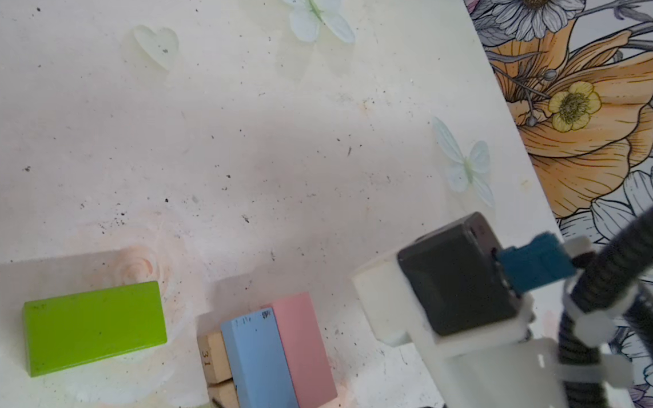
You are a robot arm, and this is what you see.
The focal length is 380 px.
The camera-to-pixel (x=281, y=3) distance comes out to 14 inches.
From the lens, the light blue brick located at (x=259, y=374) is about 8 inches away.
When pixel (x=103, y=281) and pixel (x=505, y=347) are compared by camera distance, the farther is pixel (x=103, y=281).
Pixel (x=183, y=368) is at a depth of 8 inches.
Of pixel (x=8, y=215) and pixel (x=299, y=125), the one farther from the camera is pixel (x=299, y=125).
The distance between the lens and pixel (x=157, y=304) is 7 inches.
